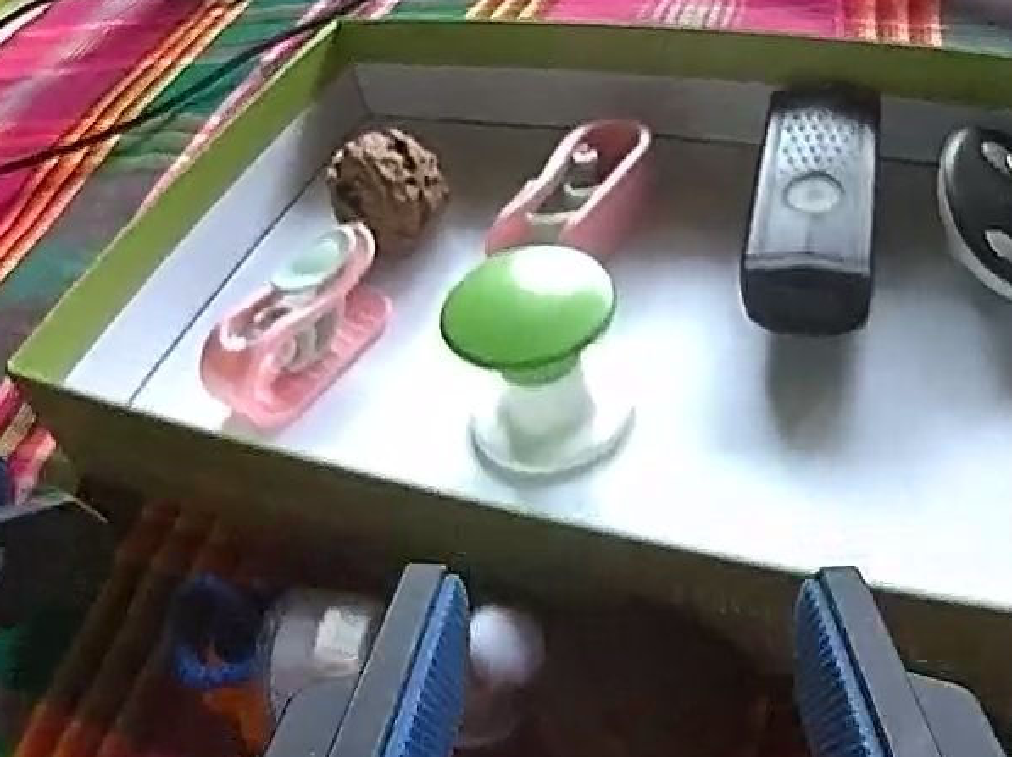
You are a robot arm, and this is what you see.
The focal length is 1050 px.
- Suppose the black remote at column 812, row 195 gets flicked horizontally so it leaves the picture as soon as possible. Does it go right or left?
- Right.
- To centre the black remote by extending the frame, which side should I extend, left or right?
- Right.
